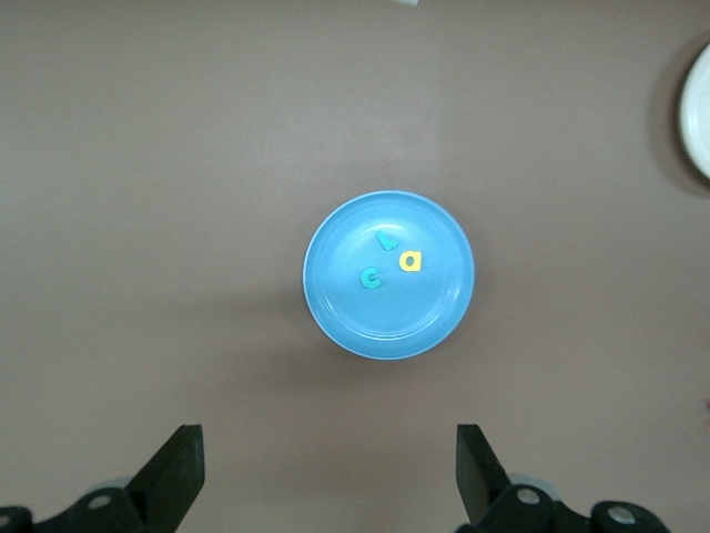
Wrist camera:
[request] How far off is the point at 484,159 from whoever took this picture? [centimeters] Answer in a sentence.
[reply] In this image, the depth of the point at 484,159 is roughly 50.8cm.
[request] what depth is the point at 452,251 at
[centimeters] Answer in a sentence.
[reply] The estimated depth of the point at 452,251 from the camera is 50.7cm.
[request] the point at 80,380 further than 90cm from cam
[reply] no
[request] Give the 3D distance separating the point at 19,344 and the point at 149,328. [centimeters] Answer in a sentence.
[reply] In the real scene, the point at 19,344 and the point at 149,328 are separated by 15.7cm, point to point.
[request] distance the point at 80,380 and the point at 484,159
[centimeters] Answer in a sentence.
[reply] Between the point at 80,380 and the point at 484,159, the distance is 55.9cm.
